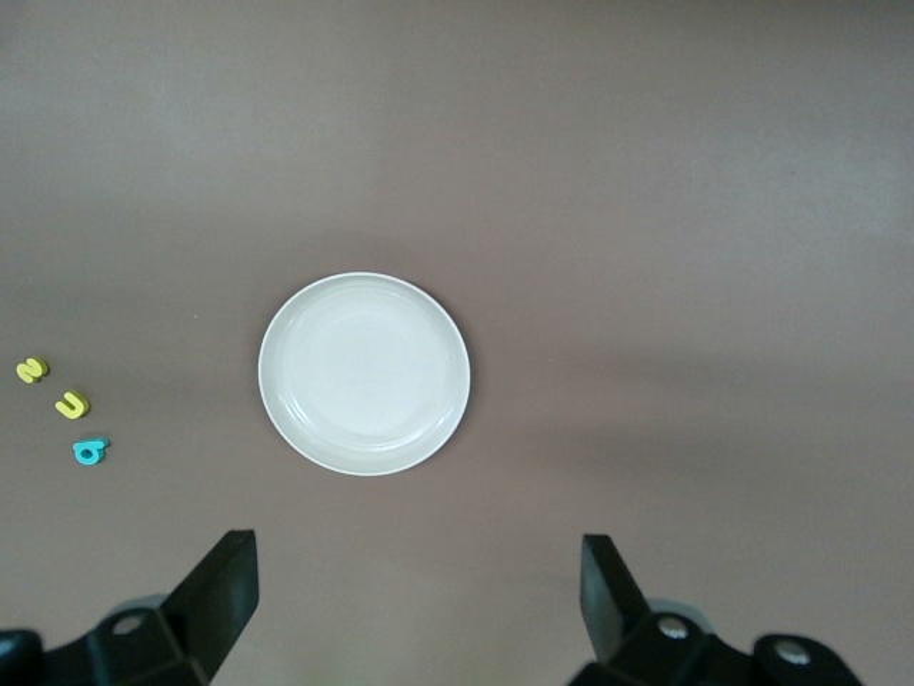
Input: How far is the beige plate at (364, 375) laterally from where the fingertips are?
1) 8 cm to the right
2) 8 cm to the left
Output: 2)
Input: How much further along its pointing direction must the tool tip go to reach the level of the beige plate?
1) 66 cm
2) 38 cm
Output: 2)
